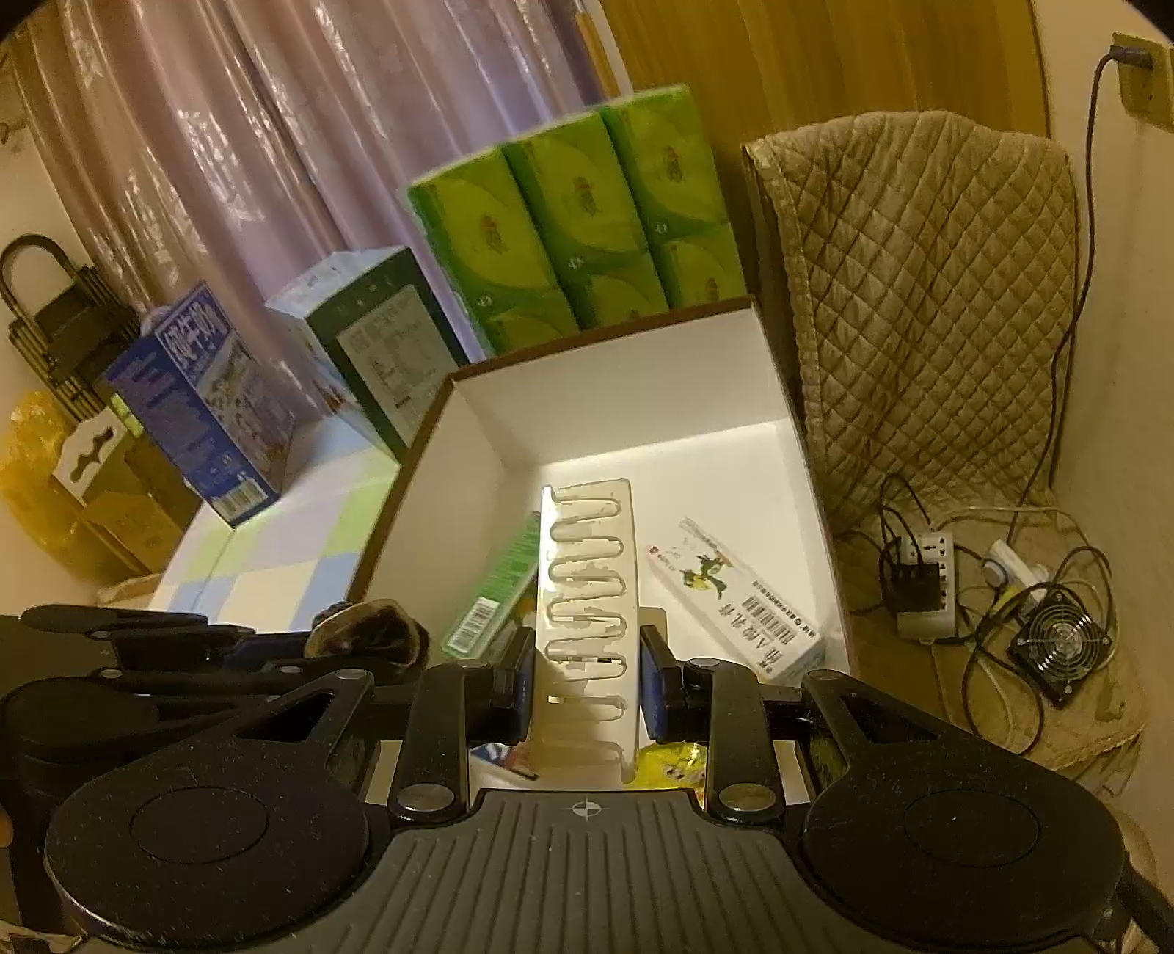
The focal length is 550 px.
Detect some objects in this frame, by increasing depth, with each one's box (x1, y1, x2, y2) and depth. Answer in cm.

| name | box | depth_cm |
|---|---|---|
| yellow plastic bag | [625, 743, 707, 806] | 26.4 |
| green tissue pack | [442, 511, 540, 659] | 33.0 |
| green carton | [504, 112, 668, 327] | 38.0 |
| green carton | [407, 148, 579, 354] | 38.4 |
| green tissue pack | [601, 85, 745, 307] | 38.5 |
| white open box | [354, 299, 850, 671] | 43.2 |
| green carton | [652, 225, 746, 307] | 45.9 |
| beige quilted chair | [745, 112, 1144, 771] | 46.7 |
| green carton | [266, 247, 468, 458] | 49.9 |
| blue box | [105, 283, 295, 526] | 51.2 |
| white power strip | [897, 531, 956, 641] | 59.9 |

